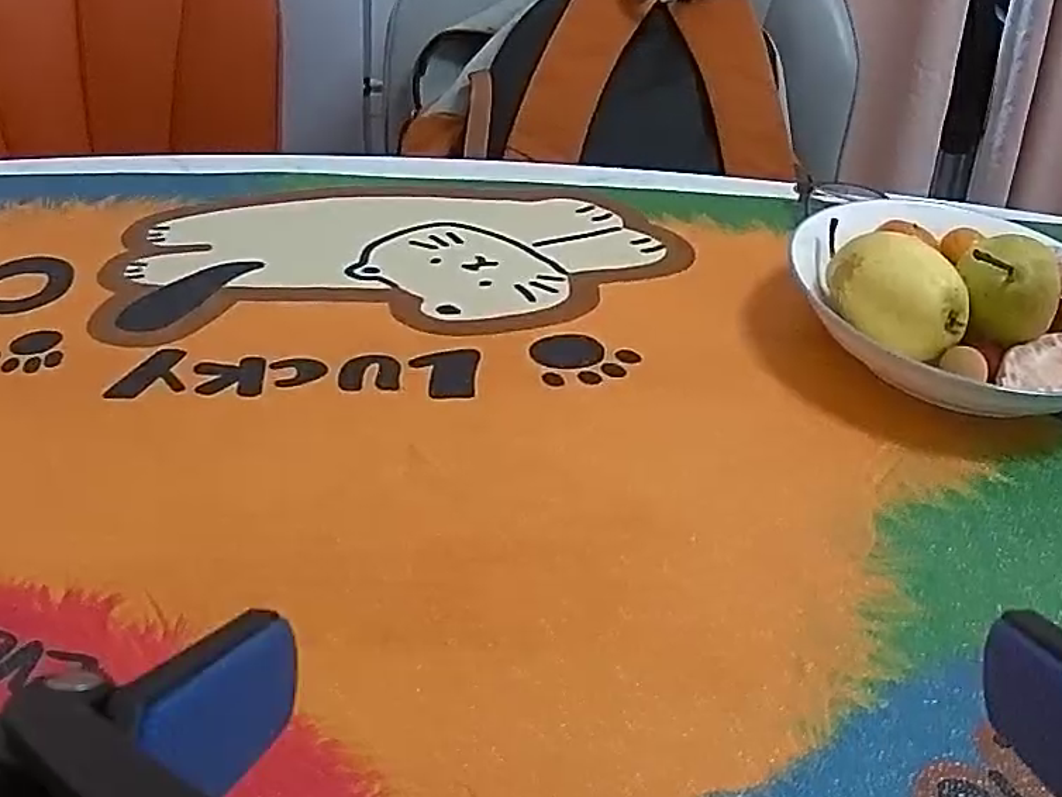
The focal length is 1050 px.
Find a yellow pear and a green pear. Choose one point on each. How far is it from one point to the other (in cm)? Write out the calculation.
Yellow pear: at (897, 292), depth ≈ 49.7 cm
Green pear: at (1010, 285), depth ≈ 49.9 cm
Gap in the image plane ≈ 6.0 cm
Depth gap = 49.9 - 49.7 = 0.2 cm
Total distance = √(gap in the image plane² + depth gap²) = √(6.0² + 0.2²) = 6.0 cm
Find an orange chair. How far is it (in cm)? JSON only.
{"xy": [85, 17], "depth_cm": 102.5}
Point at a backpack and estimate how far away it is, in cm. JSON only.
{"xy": [627, 80], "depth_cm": 93.2}
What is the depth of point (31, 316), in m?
0.49
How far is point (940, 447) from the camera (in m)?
0.49
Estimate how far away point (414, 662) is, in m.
0.35
